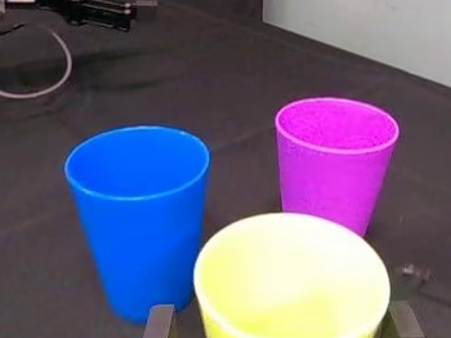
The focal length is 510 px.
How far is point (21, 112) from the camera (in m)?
0.45
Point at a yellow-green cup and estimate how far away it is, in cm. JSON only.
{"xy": [291, 288], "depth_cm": 19.8}
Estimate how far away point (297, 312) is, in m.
0.20
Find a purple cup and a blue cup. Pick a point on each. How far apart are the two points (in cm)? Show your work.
Purple cup: at (335, 187), depth ≈ 25.1 cm
Blue cup: at (137, 178), depth ≈ 26.3 cm
Offset in the image plane ≈ 10.1 cm
Depth offset = 26.3 - 25.1 = 1.2 cm
Straight-line distance = √(offset in the image plane² + depth offset²) = √(10.1² + 1.2²) = 10.2 cm
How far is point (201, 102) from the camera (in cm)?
48.3
